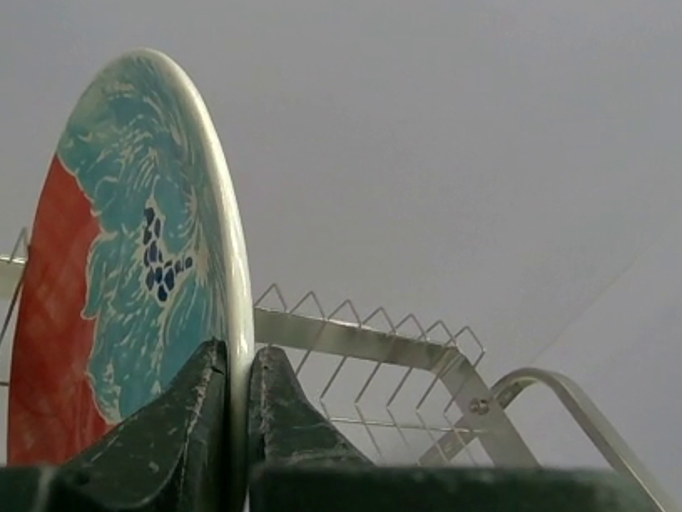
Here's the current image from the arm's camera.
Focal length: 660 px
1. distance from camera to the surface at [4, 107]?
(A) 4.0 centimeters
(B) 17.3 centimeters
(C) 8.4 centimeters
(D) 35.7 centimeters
(D)
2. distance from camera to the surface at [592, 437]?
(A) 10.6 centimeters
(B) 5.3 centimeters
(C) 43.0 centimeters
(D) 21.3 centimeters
(C)
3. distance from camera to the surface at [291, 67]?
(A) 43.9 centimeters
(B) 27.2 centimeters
(A)
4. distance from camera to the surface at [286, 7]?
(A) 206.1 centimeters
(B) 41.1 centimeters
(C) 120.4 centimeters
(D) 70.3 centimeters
(B)
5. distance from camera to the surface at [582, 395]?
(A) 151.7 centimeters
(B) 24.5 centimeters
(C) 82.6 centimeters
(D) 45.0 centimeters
(D)
